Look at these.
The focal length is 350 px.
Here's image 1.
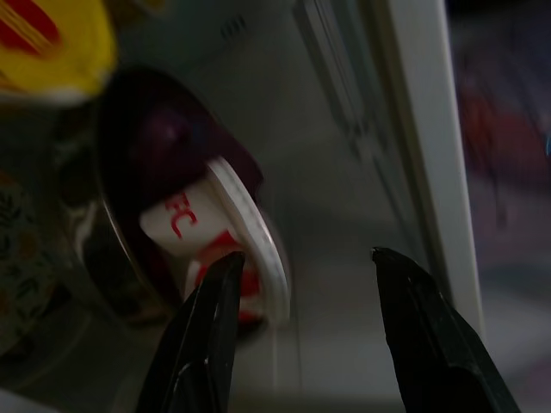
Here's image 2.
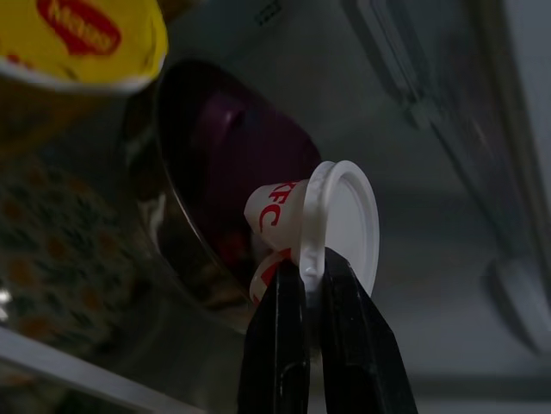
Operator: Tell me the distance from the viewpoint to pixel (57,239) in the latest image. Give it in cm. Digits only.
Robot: 31.3
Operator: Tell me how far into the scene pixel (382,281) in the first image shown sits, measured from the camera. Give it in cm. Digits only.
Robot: 9.8
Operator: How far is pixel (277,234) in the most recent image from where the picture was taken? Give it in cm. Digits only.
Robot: 10.7
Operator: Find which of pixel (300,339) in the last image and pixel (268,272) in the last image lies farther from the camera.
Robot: pixel (268,272) in the last image
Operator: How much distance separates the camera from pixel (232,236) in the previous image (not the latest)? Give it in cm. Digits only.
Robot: 14.3
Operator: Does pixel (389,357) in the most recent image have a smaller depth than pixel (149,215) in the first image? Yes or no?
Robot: Yes.
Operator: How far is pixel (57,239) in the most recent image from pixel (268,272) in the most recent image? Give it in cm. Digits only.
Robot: 28.1
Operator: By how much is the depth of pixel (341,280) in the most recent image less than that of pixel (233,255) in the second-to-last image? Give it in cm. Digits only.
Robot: 2.3
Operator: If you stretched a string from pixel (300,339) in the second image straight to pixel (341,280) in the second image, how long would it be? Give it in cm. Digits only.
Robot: 2.0
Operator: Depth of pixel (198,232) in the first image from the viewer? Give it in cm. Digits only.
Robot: 14.2
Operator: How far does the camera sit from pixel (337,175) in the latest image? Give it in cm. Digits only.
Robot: 10.7
